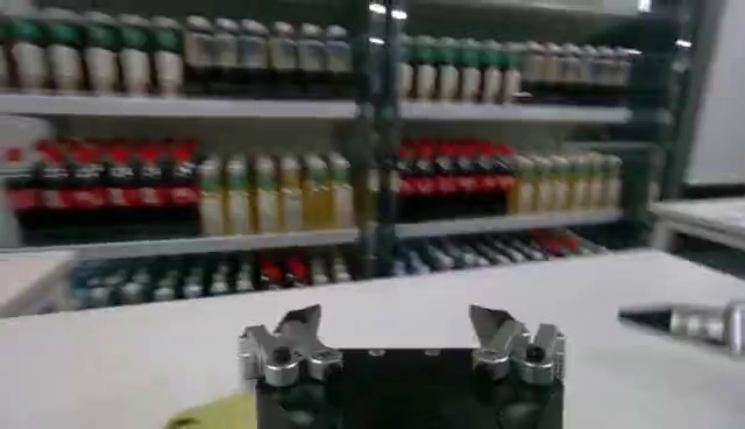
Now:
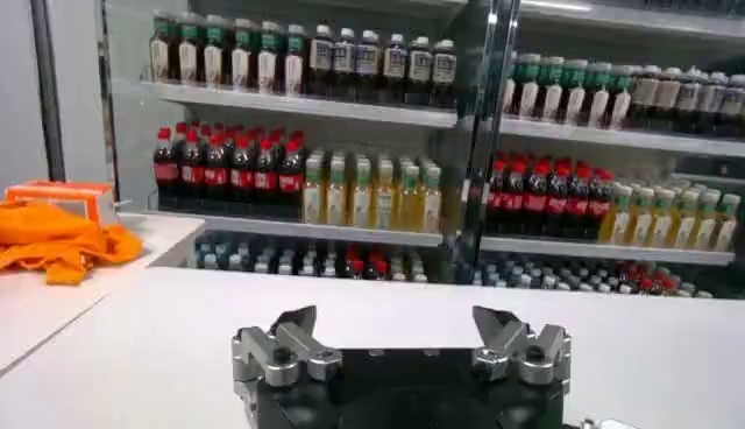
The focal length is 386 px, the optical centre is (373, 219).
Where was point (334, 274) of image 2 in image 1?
[250, 287]
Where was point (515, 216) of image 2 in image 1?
[429, 200]
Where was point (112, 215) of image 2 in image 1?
out of view
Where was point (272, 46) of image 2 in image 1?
[138, 42]
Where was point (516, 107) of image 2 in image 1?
[415, 91]
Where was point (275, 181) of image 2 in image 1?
[165, 195]
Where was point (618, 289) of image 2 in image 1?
[532, 257]
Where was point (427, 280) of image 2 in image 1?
[351, 277]
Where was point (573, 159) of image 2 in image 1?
[476, 138]
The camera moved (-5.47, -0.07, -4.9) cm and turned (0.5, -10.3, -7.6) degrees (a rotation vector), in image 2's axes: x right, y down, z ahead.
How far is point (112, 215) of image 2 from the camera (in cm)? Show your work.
In image 1: out of view, so can't triangulate
Depth by eye ~ 75.9 cm
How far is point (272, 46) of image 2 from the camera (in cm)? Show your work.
In image 1: (138, 42)
Lens distortion: small
Corrected for the turn = (138, 42) rotated by (-0.5, 10.3, 7.6) degrees = (247, 37)
Parallax in x = 247 - 272 = -25 px
Pixels from centre = 247 - 373 = -126 px
Depth = (focal length * move right - pixels from centre * move ahead) / parallax = (386 * (-5.47) - (-126) * (-4.9)) / (-25) = (-2111.42 - 617.4) / (-25) = -2728.82 / (-25) = 109.2 cm
